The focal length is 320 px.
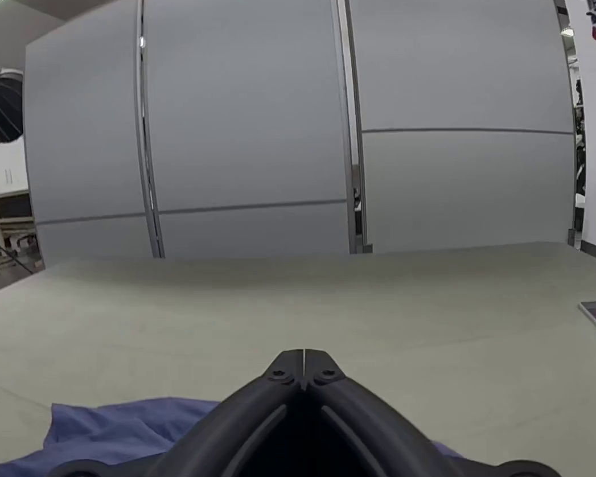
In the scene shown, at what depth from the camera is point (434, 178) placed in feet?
4.506

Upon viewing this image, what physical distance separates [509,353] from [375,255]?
618mm

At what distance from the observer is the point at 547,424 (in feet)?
0.979

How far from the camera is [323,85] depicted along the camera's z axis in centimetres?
133.6

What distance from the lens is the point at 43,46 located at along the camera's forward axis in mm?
1367

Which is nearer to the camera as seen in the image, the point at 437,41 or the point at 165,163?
the point at 437,41

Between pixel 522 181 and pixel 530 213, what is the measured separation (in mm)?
173

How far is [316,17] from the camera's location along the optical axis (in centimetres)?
125.8

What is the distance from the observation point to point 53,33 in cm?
134.2

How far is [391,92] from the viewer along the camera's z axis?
4.266 ft

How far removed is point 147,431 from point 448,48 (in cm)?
168.7

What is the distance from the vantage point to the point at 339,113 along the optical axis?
4.468ft

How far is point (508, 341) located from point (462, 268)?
1.298 ft

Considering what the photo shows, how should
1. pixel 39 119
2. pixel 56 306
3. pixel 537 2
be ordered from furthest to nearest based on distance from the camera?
pixel 39 119 → pixel 537 2 → pixel 56 306

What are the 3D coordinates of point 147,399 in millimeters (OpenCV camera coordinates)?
(-236, 255, 437)

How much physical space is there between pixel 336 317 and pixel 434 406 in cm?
30.8

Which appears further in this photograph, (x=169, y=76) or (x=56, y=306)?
(x=169, y=76)

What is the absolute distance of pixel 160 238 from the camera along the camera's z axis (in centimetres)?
158.9

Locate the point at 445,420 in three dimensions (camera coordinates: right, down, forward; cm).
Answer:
(19.4, 24.4, 36.1)

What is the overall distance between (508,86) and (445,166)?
53.8cm

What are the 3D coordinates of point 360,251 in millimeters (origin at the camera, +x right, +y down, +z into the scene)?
(292, 62, 1510)

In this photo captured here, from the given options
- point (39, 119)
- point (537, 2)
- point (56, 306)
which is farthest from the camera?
point (39, 119)
